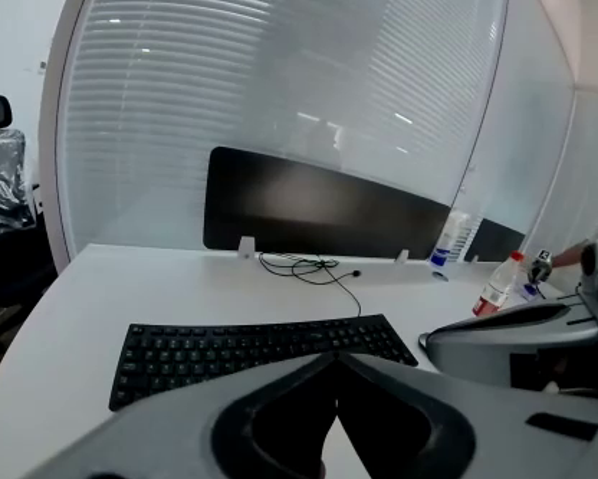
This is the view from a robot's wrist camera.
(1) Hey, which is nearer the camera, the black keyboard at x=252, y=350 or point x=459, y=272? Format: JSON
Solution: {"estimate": "black keyboard at x=252, y=350"}
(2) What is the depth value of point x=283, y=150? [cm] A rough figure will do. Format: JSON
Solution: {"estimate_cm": 51}
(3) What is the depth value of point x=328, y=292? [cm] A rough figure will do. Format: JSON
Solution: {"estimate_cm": 49}
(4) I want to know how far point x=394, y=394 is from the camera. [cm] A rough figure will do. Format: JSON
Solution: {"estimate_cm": 6}
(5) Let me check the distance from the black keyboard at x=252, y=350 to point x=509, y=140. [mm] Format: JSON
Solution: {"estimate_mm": 1269}
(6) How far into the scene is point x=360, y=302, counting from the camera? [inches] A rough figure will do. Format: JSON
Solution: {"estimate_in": 18}
